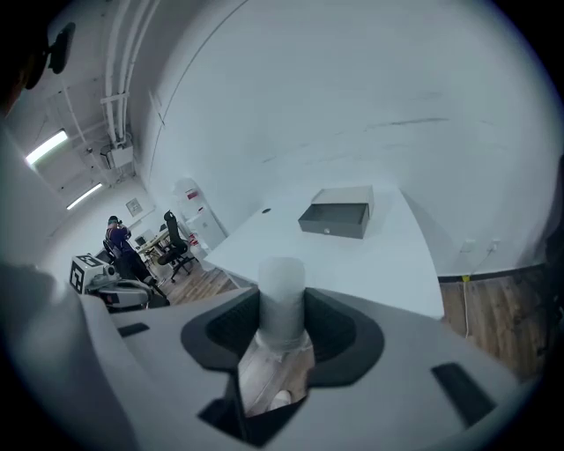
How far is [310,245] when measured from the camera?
0.448 metres

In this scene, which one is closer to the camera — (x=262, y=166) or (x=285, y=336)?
(x=285, y=336)

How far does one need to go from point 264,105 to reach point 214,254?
876 mm

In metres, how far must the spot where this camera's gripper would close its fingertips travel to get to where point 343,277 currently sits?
0.261

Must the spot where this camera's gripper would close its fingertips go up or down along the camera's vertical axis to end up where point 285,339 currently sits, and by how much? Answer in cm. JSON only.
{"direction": "down", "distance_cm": 4.0}

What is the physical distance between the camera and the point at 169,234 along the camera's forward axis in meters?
2.114

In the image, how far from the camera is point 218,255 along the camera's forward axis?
0.626 metres

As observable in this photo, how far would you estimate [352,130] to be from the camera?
19.38 inches

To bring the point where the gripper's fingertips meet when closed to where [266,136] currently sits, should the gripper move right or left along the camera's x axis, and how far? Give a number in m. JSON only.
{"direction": "left", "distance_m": 0.086}

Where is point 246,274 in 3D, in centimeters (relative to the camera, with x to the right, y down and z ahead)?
(-12.4, 17.1, 44.0)

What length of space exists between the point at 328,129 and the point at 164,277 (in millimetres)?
3657

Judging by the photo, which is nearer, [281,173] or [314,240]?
[314,240]

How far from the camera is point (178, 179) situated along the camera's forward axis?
1.597 meters

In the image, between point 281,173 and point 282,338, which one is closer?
point 282,338

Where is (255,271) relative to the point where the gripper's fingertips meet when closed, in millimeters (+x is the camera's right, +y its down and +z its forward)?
(-85, 105, 329)

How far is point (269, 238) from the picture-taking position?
591mm

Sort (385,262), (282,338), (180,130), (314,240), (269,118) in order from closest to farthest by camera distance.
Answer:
(282,338) → (385,262) → (314,240) → (269,118) → (180,130)

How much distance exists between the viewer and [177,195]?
129.0 cm

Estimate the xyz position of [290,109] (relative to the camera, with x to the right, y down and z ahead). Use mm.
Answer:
(43, -600, 561)

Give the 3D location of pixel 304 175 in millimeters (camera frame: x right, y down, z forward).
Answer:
(131, -292, 747)

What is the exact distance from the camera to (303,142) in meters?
0.638

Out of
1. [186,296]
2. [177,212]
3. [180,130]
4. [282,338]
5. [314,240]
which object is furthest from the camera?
[177,212]

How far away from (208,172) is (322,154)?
109.9cm

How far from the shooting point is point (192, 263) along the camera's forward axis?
2282 mm

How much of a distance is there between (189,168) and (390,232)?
73.35 inches

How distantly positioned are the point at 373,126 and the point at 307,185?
18.03 inches

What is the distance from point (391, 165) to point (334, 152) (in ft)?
0.927
